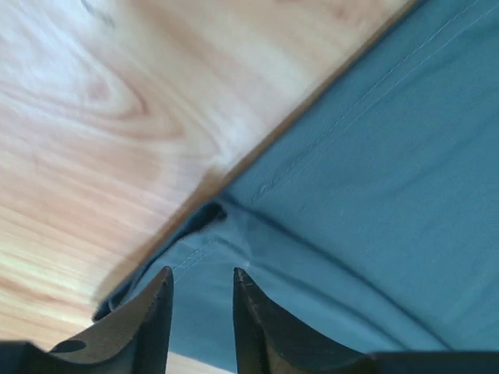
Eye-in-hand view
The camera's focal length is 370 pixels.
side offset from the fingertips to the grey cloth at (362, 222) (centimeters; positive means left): -8.7
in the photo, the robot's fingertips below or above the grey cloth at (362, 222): below
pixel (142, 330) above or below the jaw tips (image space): below
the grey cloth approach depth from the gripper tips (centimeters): 5.2
